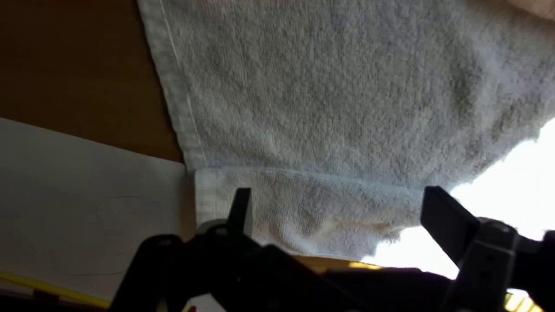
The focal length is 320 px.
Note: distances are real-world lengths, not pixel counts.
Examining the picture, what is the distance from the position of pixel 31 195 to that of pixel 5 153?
0.040m

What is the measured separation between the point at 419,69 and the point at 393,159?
6.9 cm

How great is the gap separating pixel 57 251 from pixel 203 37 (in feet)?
0.798

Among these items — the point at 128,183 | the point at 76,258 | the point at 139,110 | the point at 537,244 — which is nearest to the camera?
the point at 537,244

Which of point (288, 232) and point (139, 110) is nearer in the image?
point (139, 110)

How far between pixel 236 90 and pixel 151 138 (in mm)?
77

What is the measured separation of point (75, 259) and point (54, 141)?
124mm

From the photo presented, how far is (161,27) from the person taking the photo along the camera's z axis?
0.202 meters

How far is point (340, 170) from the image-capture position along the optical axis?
250mm

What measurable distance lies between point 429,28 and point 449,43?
1.7 centimetres

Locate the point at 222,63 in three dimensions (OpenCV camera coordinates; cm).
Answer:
(-3.8, -6.3, 21.2)

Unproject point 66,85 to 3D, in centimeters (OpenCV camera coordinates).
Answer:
(-14.9, -5.1, 22.2)

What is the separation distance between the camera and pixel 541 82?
0.706ft

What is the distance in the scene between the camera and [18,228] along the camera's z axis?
0.281 metres

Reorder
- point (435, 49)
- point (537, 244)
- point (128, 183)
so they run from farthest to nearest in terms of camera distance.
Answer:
1. point (128, 183)
2. point (435, 49)
3. point (537, 244)

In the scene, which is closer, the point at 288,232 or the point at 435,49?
the point at 435,49

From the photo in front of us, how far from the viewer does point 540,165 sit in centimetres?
24.8

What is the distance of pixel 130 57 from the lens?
212 mm

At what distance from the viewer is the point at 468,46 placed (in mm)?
205

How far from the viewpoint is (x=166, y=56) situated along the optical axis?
0.211 m

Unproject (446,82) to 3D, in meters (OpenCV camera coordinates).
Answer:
(0.114, -0.052, 0.217)

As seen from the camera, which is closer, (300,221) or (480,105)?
(480,105)

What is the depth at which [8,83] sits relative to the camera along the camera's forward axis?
0.222 metres
